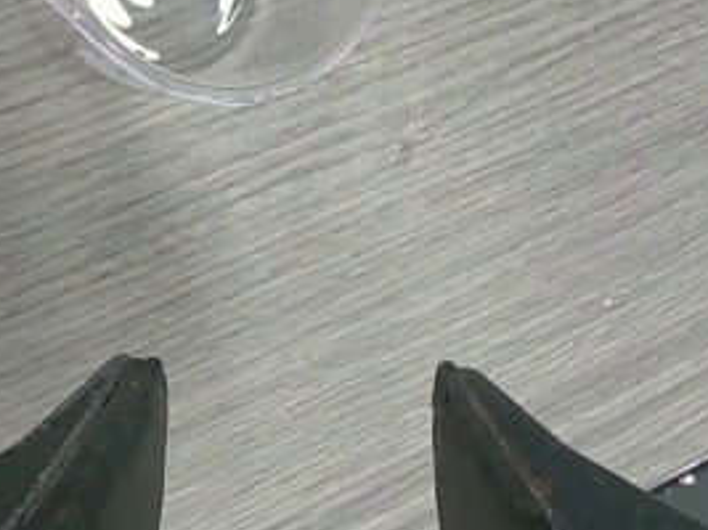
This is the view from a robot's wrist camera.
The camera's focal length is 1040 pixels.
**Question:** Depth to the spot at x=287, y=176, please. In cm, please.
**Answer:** 24.4 cm.

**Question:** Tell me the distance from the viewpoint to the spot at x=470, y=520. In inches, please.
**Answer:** 4.5 in.

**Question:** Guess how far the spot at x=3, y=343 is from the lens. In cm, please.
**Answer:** 22.7 cm.

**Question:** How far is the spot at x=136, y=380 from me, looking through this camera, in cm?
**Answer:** 13.2 cm.

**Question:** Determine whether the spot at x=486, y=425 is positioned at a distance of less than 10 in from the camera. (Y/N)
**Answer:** Y.

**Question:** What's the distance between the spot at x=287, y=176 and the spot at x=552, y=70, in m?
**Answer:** 0.074 m.

